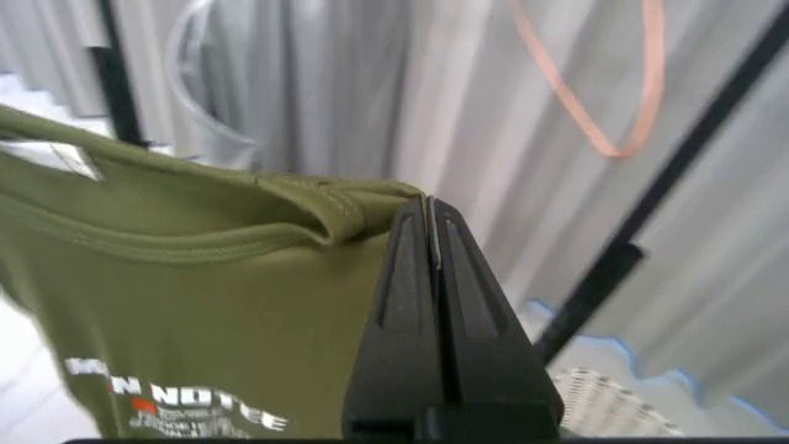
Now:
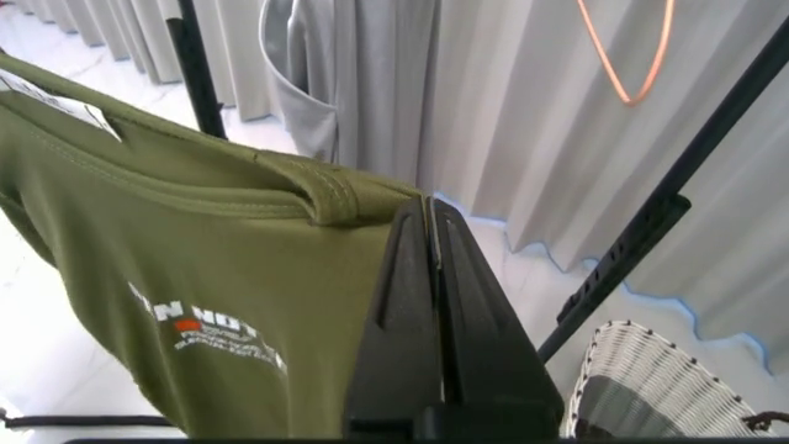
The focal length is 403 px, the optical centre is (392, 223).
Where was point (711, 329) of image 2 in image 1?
[649, 368]
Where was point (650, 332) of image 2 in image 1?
[603, 379]
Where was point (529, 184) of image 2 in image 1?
[474, 228]
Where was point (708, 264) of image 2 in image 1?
[641, 304]
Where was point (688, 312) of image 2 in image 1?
[626, 351]
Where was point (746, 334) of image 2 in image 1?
[678, 371]
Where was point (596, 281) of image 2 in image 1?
[552, 330]
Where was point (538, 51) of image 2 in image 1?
[480, 101]
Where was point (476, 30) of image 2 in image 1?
[421, 78]
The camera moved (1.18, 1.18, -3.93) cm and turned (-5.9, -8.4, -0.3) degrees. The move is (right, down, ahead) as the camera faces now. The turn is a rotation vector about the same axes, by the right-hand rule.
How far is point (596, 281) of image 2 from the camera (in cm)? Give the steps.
Match in image 1: (552, 330)
Lens distortion: small
Corrected for the turn = (552, 330) rotated by (5.9, 8.4, 0.3) degrees = (620, 294)
Shift in x = 620 - 596 = 24 px
Pixels from centre = 620 - 392 = 228 px
Depth = (focal length · move right - pixels from centre · move ahead) / shift = (403 · 1.18 - 228 · (-3.93)) / 24 = (475.54 - (-896.04)) / 24 = 1371.58 / 24 = 57.1 cm
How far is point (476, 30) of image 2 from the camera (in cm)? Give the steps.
Match in image 1: (421, 78)
Lens distortion: small
Corrected for the turn = (421, 78) rotated by (5.9, 8.4, 0.3) degrees = (485, 25)
Shift in x = 485 - 476 = 9 px, too small to triangulate
Estimated depth ≈ 104.3 cm
